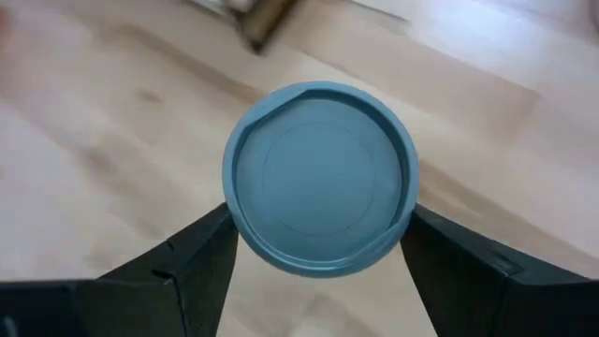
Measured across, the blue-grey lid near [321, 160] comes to six centimetres.
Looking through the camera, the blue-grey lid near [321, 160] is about ten centimetres away.
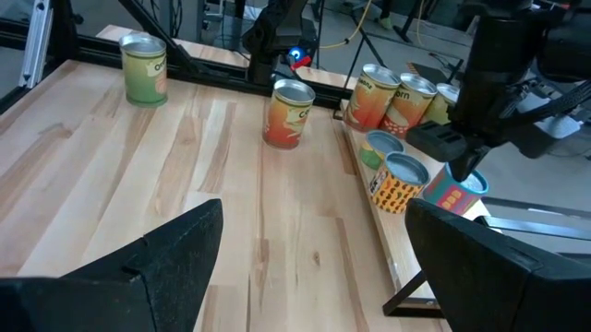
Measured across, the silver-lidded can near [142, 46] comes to six centimetres.
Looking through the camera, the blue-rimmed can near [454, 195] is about thirty-nine centimetres away.
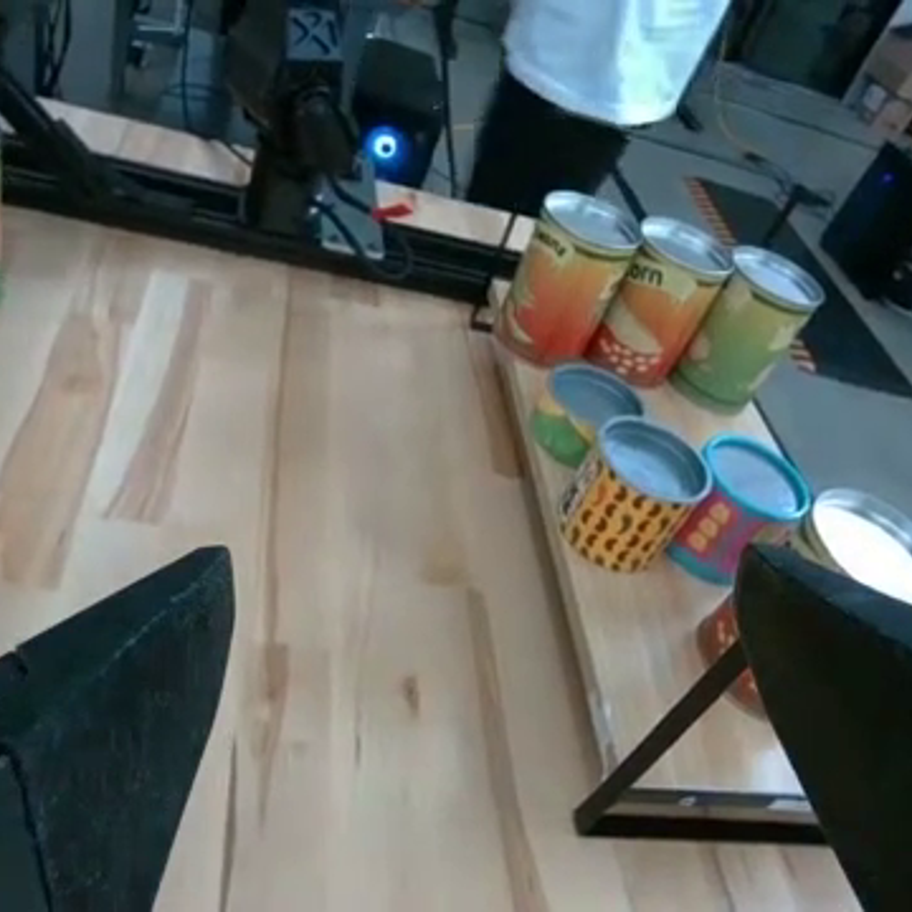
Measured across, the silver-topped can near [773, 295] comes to six centimetres.
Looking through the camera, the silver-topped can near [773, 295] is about fifty-four centimetres away.
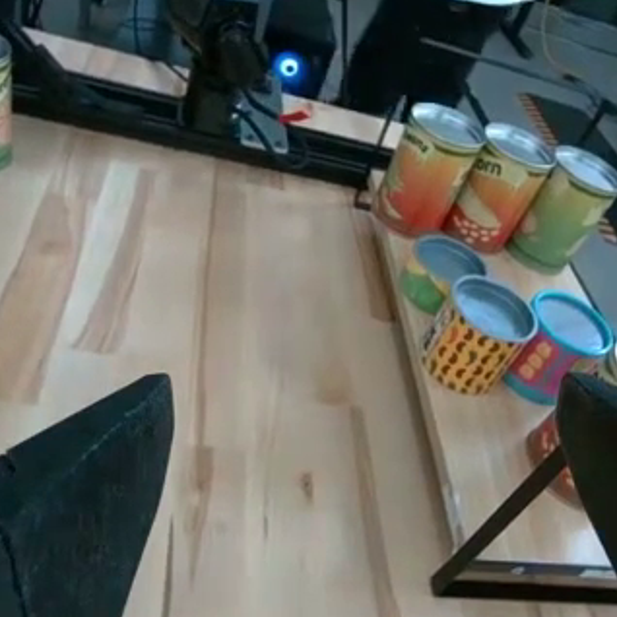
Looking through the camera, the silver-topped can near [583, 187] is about fifty-four centimetres away.
